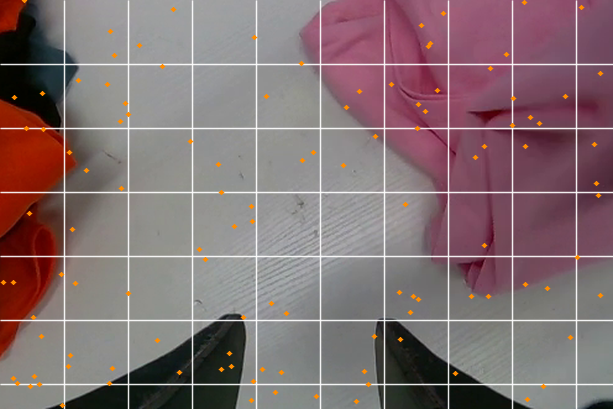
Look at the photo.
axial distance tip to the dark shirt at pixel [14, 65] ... 200 millimetres
